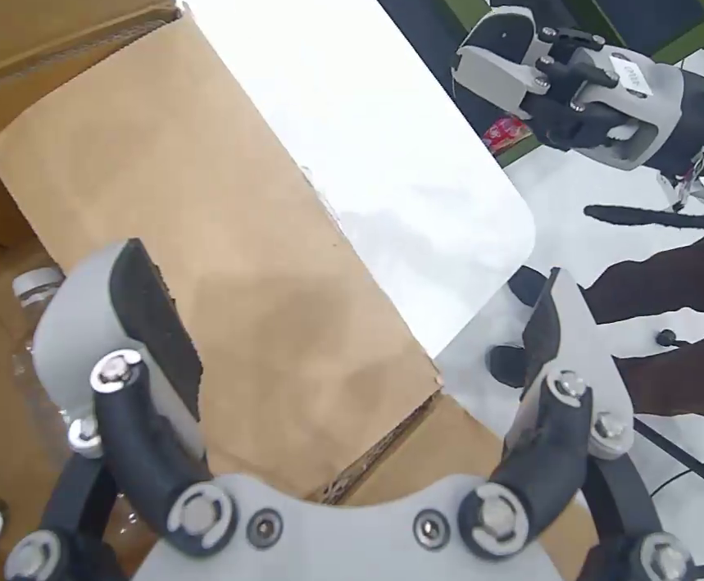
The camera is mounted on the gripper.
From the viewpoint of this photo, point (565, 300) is 4 inches away.
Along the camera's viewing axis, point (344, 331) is 8 inches out.
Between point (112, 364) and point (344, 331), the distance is 5 inches.
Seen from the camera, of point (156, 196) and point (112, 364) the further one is point (156, 196).
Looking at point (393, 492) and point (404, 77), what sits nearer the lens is point (393, 492).
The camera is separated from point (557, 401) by 3 inches.
